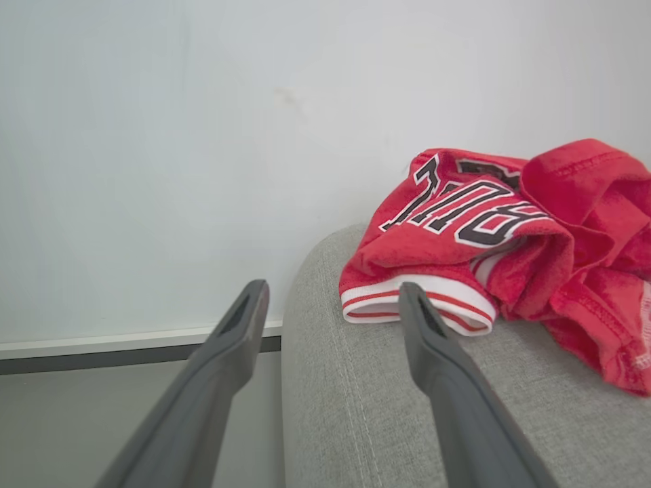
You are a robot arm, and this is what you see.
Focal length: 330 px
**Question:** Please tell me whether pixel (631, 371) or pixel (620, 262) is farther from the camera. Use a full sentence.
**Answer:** Comparing how far pixel (631, 371) and pixel (620, 262) are from the camera, the farther is pixel (620, 262).

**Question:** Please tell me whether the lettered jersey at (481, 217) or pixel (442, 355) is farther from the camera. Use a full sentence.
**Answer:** Comparing how far the lettered jersey at (481, 217) and pixel (442, 355) are from the camera, the farther is the lettered jersey at (481, 217).

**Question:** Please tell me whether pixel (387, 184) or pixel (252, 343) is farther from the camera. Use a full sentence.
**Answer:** Comparing how far pixel (387, 184) and pixel (252, 343) are from the camera, the farther is pixel (387, 184).

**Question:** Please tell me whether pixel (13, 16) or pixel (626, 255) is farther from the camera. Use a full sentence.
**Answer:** Comparing how far pixel (13, 16) and pixel (626, 255) are from the camera, the farther is pixel (13, 16).

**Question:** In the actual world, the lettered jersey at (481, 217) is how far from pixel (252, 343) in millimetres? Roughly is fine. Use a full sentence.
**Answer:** Going straight from the lettered jersey at (481, 217) to pixel (252, 343) covers 140 millimeters.

